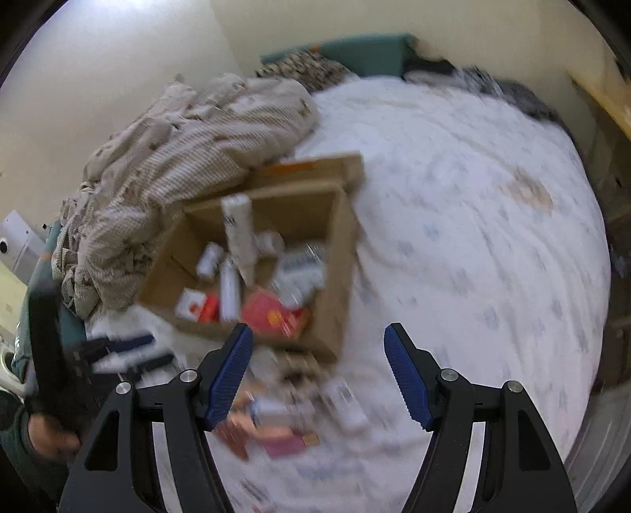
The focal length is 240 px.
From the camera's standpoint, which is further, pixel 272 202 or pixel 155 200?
pixel 155 200

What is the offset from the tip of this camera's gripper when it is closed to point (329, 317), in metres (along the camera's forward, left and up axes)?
(0.092, -0.010, -0.015)

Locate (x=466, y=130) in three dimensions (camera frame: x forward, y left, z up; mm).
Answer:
(443, -361, 319)

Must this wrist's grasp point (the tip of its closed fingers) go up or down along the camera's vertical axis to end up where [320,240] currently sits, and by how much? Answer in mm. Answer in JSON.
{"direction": "up", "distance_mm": 68}

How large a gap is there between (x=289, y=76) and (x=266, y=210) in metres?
0.888

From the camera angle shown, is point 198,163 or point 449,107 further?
point 449,107

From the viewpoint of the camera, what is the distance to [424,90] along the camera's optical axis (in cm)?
62.6

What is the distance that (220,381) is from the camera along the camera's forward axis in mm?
73

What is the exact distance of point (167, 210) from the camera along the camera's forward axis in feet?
1.244

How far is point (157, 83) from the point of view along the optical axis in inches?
36.91

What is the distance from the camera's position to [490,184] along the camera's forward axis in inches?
12.94

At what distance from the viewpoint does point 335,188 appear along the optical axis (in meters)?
0.283

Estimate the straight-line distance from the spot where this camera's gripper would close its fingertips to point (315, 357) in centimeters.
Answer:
12.1

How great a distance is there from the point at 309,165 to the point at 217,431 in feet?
1.557

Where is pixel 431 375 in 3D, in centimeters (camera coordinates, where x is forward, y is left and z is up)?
(7.2, -4.0, -4.0)

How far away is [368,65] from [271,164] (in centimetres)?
75.1

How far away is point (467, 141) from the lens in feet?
1.364

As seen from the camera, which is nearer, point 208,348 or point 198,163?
point 208,348

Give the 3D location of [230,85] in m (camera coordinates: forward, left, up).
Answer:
(0.671, 0.316, 0.646)

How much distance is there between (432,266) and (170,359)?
325mm

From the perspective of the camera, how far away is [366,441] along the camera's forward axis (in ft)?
0.659

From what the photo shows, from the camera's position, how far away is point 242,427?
0.221 meters

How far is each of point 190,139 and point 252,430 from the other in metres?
0.509

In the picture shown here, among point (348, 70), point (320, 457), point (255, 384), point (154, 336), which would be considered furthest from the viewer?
point (348, 70)

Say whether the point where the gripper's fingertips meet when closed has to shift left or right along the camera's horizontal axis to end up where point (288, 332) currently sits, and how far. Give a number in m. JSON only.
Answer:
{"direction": "left", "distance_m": 0.035}

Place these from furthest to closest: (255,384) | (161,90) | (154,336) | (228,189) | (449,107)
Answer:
1. (161,90)
2. (449,107)
3. (228,189)
4. (154,336)
5. (255,384)

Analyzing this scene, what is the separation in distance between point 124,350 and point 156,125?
0.579 metres
